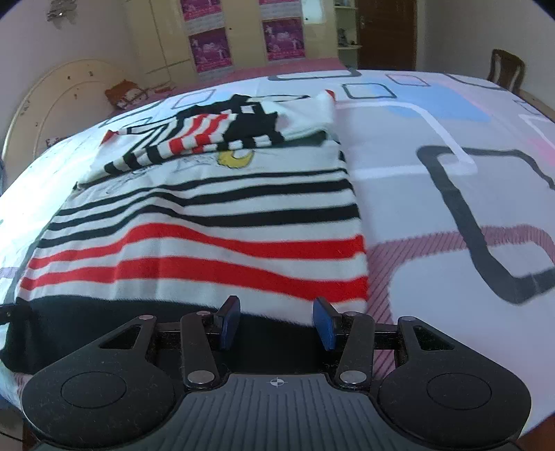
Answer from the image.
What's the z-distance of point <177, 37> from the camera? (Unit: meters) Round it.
1.9m

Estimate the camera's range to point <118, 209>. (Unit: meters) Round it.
0.3m

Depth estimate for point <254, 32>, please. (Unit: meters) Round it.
2.0m

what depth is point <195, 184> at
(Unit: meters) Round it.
0.3m

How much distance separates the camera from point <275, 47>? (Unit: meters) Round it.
2.1m

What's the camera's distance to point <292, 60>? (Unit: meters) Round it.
2.2m

